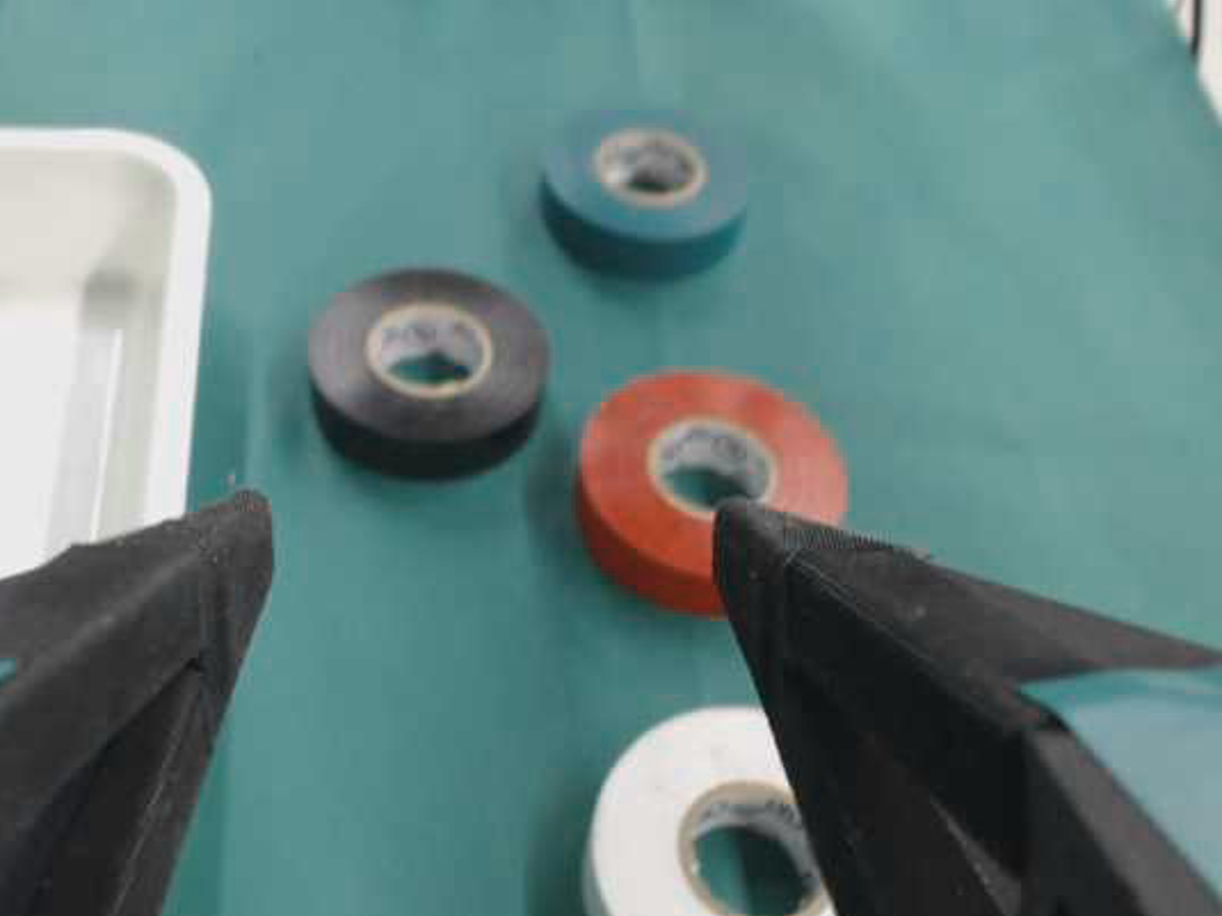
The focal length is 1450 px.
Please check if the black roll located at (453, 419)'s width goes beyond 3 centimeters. Yes
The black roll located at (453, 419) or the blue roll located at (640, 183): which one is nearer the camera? The black roll.
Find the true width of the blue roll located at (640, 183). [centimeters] That'd be about 6.8 centimeters.
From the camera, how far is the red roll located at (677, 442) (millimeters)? 414 millimeters or so.
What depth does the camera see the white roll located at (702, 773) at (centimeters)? I'd say 34.1 centimeters.
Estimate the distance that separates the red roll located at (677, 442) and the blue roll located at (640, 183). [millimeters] Best guess: 124 millimeters.
